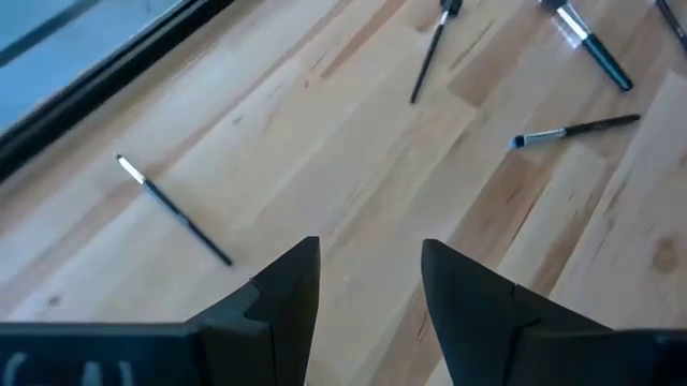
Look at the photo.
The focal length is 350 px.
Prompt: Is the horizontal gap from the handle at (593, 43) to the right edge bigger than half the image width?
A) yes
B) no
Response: B)

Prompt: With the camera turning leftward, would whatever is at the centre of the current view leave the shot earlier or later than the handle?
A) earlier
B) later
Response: B)

